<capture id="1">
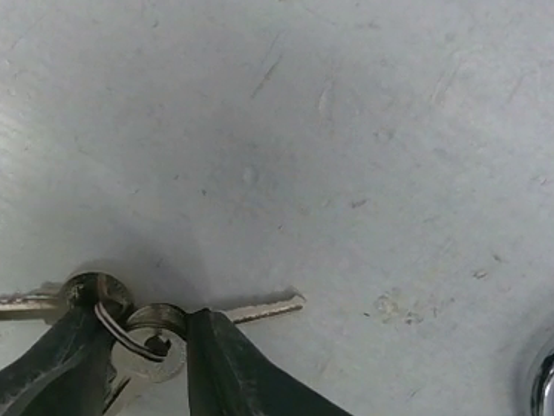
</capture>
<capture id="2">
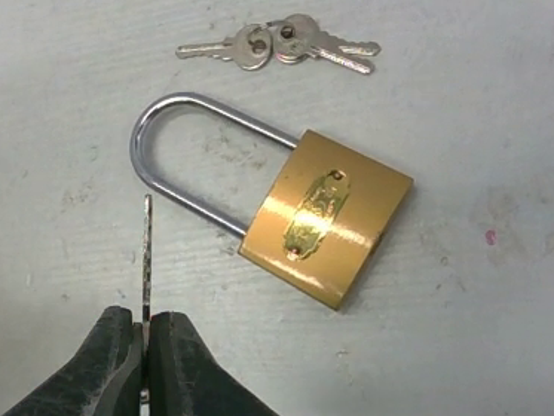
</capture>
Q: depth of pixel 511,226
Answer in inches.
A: 10.0
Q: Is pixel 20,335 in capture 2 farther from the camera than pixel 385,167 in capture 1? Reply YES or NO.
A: YES
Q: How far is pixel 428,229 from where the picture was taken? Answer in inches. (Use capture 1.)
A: 6.2
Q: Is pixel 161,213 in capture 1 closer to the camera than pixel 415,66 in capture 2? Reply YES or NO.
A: YES
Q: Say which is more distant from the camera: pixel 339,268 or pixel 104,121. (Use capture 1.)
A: pixel 339,268
